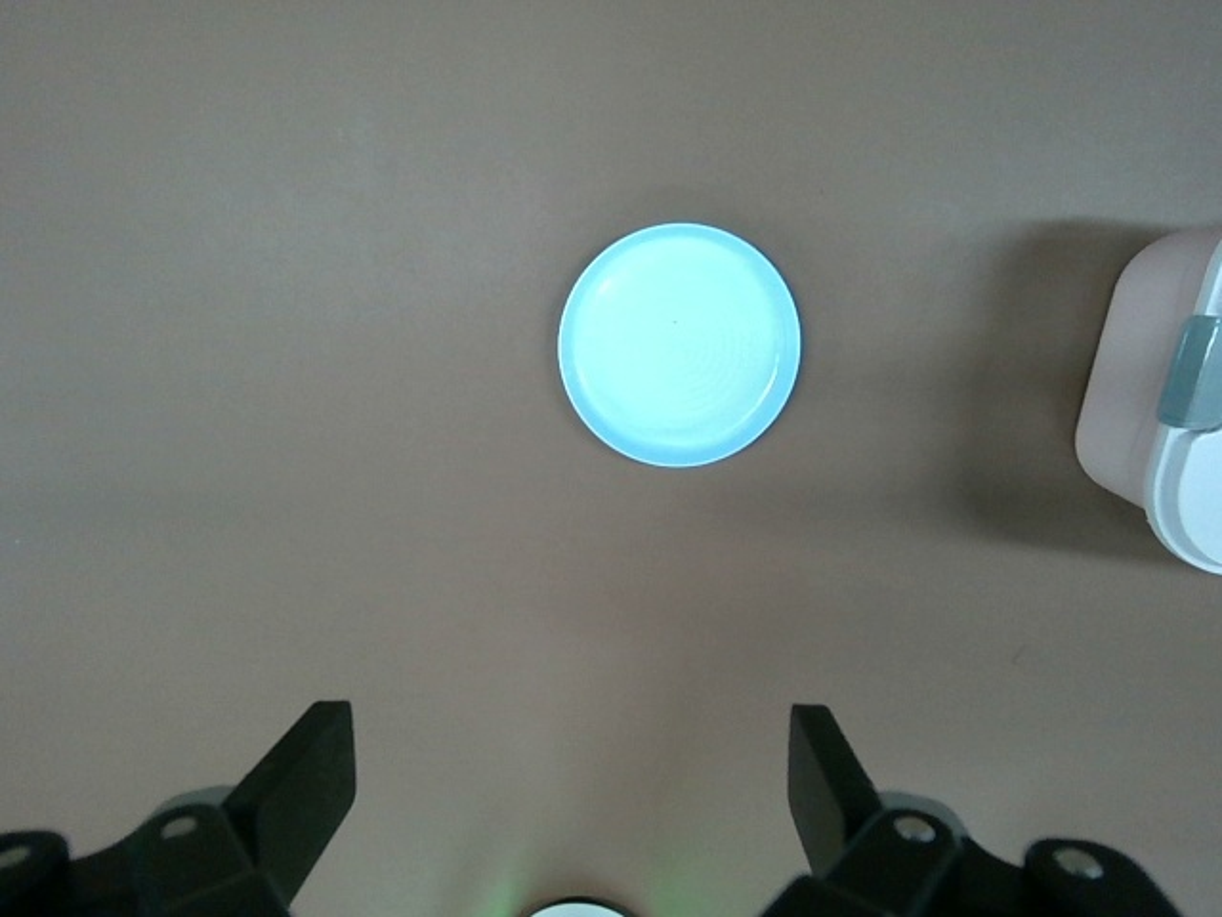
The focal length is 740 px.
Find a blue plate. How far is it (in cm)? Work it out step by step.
Pixel: (680, 335)
Opposite edges: (678, 224), (678, 467)
Apparent size = 467 - 224 = 243 px
Real size ≈ 18.6 cm
Depth = focal length × real size / apparent size = 740 × 18.6 / 243 = 56.6 cm
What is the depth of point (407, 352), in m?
0.596
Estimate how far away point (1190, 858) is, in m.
0.663
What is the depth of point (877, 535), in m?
0.611
